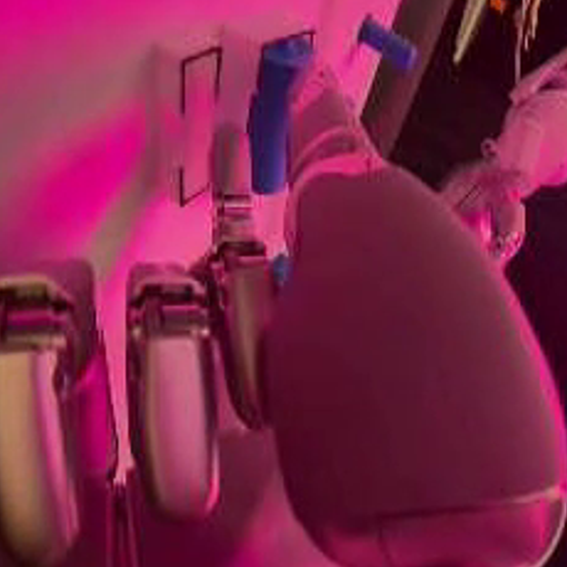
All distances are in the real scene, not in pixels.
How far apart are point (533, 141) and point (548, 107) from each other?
0.158 ft

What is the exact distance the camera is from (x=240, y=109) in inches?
5.17

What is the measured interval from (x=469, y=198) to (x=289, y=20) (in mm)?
288

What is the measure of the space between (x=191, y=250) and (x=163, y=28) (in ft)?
0.345

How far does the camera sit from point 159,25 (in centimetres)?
9.1

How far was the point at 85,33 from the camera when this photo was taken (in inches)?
2.84

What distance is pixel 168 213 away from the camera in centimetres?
15.0

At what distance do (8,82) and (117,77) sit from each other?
36 millimetres

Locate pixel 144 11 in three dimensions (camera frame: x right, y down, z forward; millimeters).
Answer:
(-44, -66, 83)

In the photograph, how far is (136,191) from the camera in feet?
0.409

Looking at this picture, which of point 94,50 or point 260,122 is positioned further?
point 260,122

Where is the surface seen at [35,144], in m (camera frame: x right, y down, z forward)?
(-0.073, -0.030, 0.077)

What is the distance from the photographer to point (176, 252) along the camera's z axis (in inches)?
6.78

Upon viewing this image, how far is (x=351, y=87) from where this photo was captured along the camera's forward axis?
0.258 m

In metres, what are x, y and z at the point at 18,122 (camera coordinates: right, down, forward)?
(-0.073, -0.033, 0.069)

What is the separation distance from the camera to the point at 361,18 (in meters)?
0.201

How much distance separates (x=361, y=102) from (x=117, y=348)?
28.7 cm

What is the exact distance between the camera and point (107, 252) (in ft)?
0.418

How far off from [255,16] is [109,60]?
0.069 m
